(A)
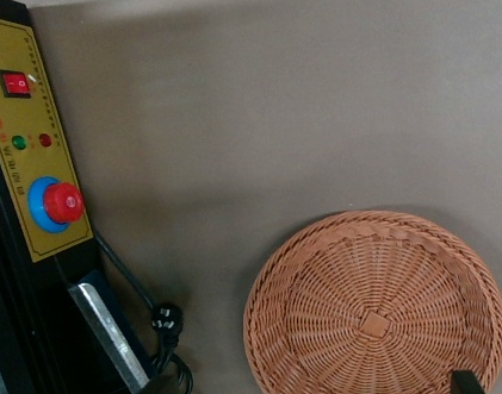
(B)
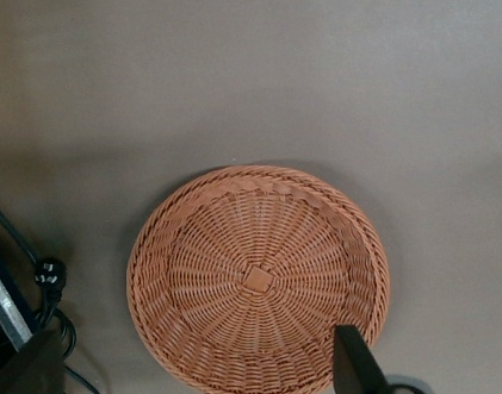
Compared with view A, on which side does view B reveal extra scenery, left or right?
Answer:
right
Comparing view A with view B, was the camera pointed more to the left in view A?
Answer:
yes
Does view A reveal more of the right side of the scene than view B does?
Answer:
no
